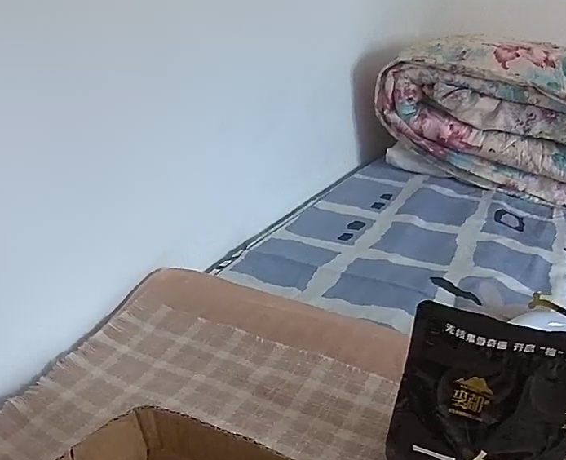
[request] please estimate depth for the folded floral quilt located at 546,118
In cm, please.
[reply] 89.4cm
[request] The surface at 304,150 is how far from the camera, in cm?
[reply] 89.6cm
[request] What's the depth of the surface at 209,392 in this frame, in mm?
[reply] 424mm
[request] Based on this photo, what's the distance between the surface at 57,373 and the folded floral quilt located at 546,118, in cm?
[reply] 95.0cm
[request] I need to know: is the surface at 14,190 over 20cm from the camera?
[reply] yes
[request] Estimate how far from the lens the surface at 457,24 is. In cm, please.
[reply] 132.4cm
